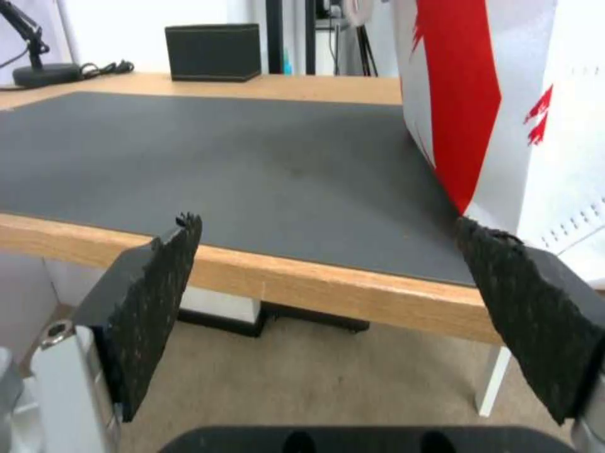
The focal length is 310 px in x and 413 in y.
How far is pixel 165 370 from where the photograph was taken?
1.13 m

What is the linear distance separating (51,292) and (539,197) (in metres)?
1.71

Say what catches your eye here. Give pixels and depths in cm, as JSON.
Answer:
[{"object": "dark mat", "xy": [239, 163], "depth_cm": 36.4}]

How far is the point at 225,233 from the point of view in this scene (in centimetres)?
26.1

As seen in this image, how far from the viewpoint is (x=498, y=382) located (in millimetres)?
924

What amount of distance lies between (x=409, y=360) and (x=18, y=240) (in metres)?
1.12

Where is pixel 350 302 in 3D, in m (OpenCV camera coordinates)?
(0.036, 0.043, 0.229)

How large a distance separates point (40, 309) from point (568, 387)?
1.70 m

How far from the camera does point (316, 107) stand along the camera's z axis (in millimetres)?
543

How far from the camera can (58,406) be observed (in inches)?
2.45

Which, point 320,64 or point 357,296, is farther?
point 320,64

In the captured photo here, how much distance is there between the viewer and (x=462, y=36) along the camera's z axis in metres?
0.19

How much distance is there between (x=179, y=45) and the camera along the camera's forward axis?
29.31 inches

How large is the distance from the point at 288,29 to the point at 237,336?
97.8 centimetres

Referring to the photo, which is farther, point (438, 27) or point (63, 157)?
point (63, 157)

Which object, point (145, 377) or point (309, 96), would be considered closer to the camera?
point (145, 377)

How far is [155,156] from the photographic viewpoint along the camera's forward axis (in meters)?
0.39

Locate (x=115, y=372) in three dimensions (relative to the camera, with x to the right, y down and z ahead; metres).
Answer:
(-0.045, 0.026, 0.074)
